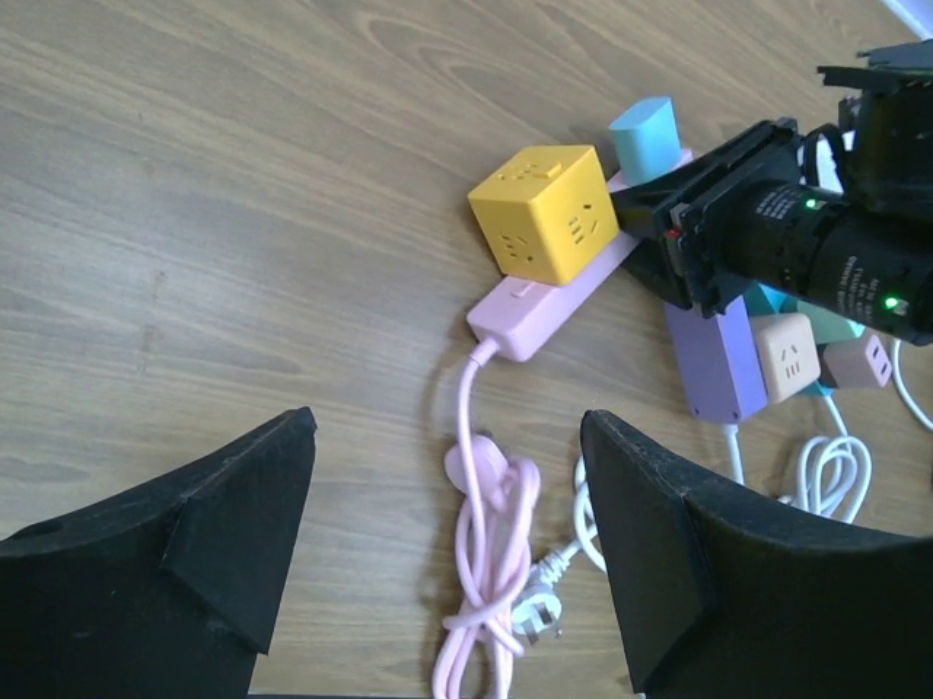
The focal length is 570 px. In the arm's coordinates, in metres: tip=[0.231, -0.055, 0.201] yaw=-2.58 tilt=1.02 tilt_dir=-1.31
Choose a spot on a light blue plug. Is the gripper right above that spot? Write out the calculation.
Light blue plug: at (646, 137)
Going straight down, the gripper lands at: (310, 406)
Error right in the image ≈ 0.192 m
Error up in the image ≈ 0.168 m
Image right, in the arm's axes = (cos(yaw), sin(yaw)) = (cos(-2.58), sin(-2.58)) = (-0.846, -0.533)
Image up, in the arm's axes = (-sin(yaw), cos(yaw)) = (0.533, -0.846)
Move = error right · image right + error up · image up = 0.192 · (-0.846, -0.533) + 0.168 · (0.533, -0.846) = (-0.073, -0.244) m
Goal = tip + move = (0.231, -0.055) + (-0.073, -0.244) = (0.158, -0.299) m
Distance to move = √((-0.073)² + (-0.244)²) = 0.255 m
Lined up (within 0.02 m)? 0.255 ≥ 0.02, so no
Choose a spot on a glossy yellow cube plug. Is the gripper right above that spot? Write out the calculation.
Glossy yellow cube plug: at (543, 210)
Going straight down, the gripper lands at: (310, 406)
Error right in the image ≈ 0.109 m
Error up in the image ≈ 0.107 m
Image right, in the arm's axes = (cos(yaw), sin(yaw)) = (cos(-2.58), sin(-2.58)) = (-0.846, -0.533)
Image up, in the arm's axes = (-sin(yaw), cos(yaw)) = (0.533, -0.846)
Move = error right · image right + error up · image up = 0.109 · (-0.846, -0.533) + 0.107 · (0.533, -0.846) = (-0.035, -0.149) m
Goal = tip + move = (0.231, -0.055) + (-0.035, -0.149) = (0.196, -0.204) m
Distance to move = √((-0.035)² + (-0.149)²) = 0.153 m
Lined up (within 0.02 m)? 0.153 ≥ 0.02, so no
